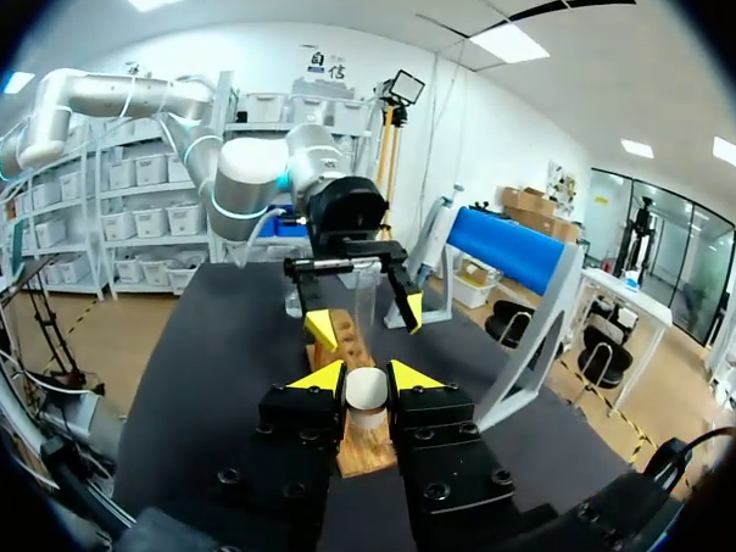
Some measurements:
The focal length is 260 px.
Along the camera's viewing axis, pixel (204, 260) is 1.80 m out.
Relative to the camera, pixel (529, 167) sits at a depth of 3.09 m.
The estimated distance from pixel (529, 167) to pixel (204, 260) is 4.29 m.
